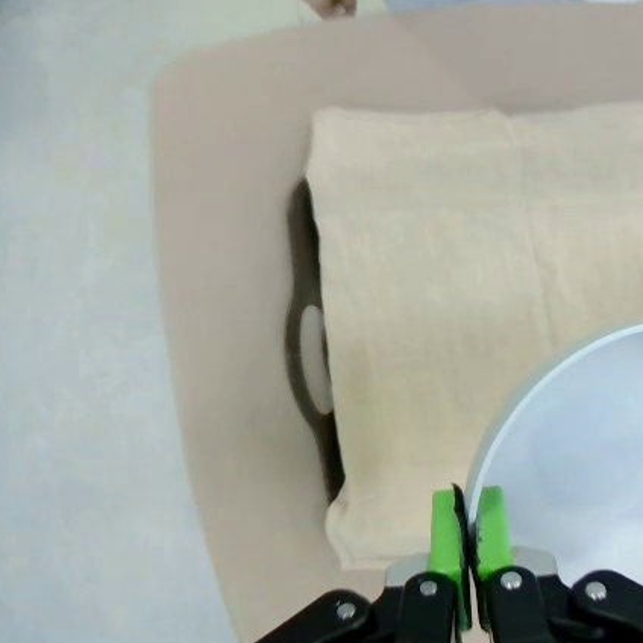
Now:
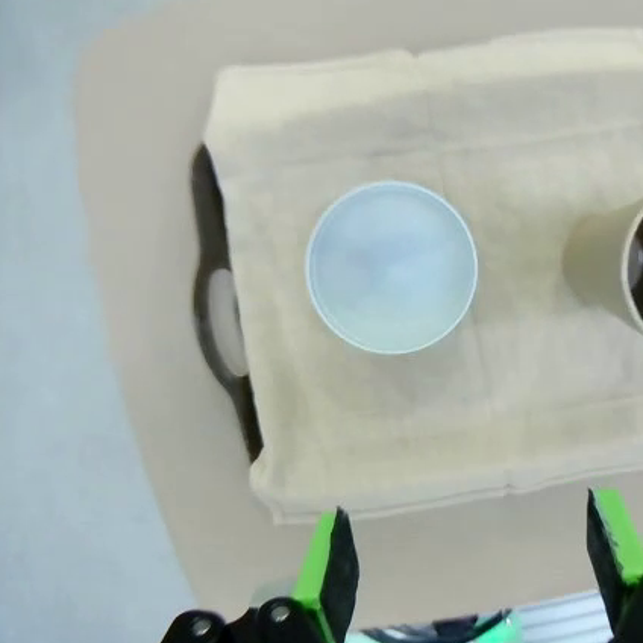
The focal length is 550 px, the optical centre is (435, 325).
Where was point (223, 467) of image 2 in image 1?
[293, 510]
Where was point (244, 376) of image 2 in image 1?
[329, 414]
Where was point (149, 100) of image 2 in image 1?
[241, 131]
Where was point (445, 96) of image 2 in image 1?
[535, 154]
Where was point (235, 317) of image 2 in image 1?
[321, 356]
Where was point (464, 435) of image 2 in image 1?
hidden
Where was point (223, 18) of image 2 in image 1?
[321, 59]
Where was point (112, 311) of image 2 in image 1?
[186, 343]
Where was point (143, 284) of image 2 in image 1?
[223, 317]
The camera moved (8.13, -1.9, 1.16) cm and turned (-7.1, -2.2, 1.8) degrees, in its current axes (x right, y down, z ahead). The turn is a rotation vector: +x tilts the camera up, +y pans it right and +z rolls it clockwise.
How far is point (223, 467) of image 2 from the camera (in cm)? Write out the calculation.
Match in image 1: (293, 510)
Lens distortion: too large to triangulate
Depth by eye ~ 42.1 cm
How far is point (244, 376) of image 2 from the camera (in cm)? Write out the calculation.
Match in image 1: (329, 414)
Lens distortion: too large to triangulate
Depth by eye ~ 40.8 cm
